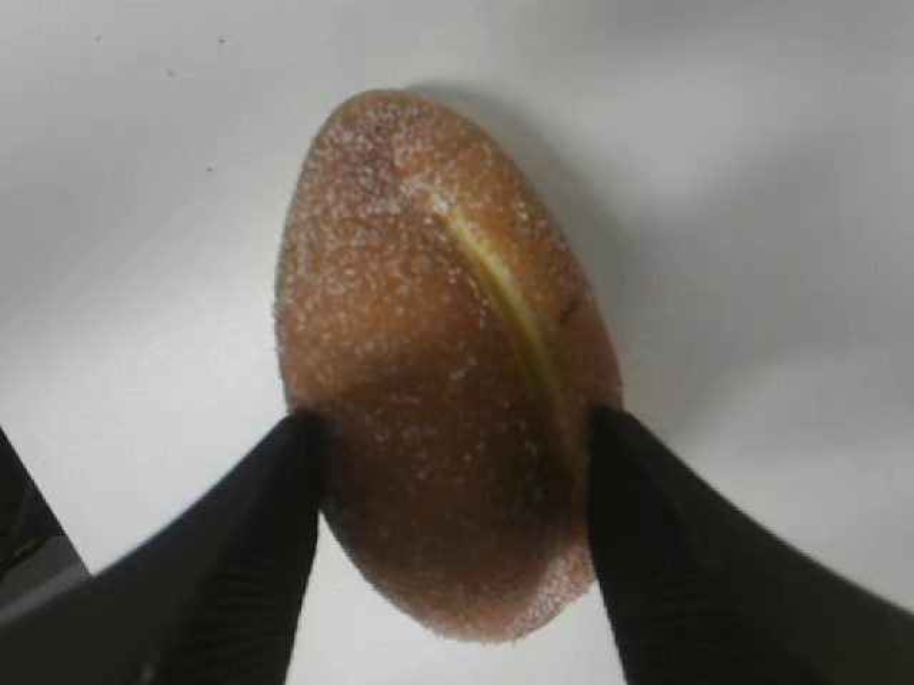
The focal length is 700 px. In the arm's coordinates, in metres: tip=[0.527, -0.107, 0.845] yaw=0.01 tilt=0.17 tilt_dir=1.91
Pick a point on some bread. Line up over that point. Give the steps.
Bread: pixel (444, 358)
Where the gripper would land: (453, 463)
Offset right in the picture ≈ -0.001 m
Offset up in the picture ≈ 0.021 m
Picture right, in the arm's axes = (cos(yaw), sin(yaw)) = (cos(0.01), sin(0.01)) = (1.000, 0.010)
Picture up, in the arm's axes = (-sin(yaw), cos(yaw)) = (-0.010, 1.000)
Move = offset right × picture right + offset up × picture up = -0.001 × (1.000, 0.010) + 0.021 × (-0.010, 1.000) = (-0.001, 0.021) m
New position = tip + move = (0.527, -0.107) + (-0.001, 0.021) = (0.526, -0.086) m
Length of the move = √((-0.001)² + 0.021²) = 0.021 m
Lined up to begin with (within 0.02 m)? 0.021 ≥ 0.02, so no
